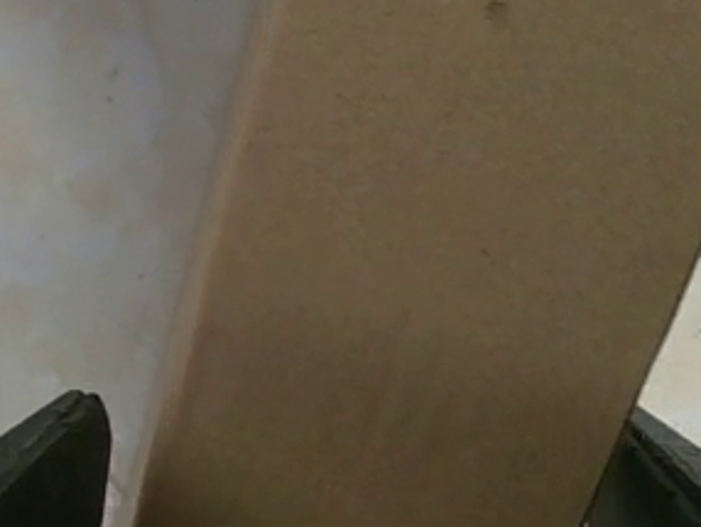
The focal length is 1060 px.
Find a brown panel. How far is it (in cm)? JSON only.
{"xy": [466, 189], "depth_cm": 10.5}
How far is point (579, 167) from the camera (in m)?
0.103
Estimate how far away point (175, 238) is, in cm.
21.2
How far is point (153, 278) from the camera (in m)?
0.214
